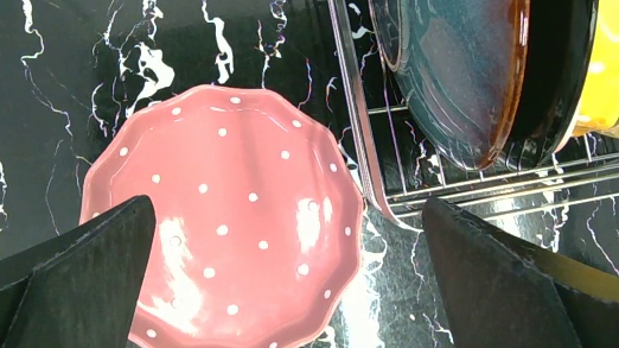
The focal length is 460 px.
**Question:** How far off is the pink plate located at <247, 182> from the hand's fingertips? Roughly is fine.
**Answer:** 7 in

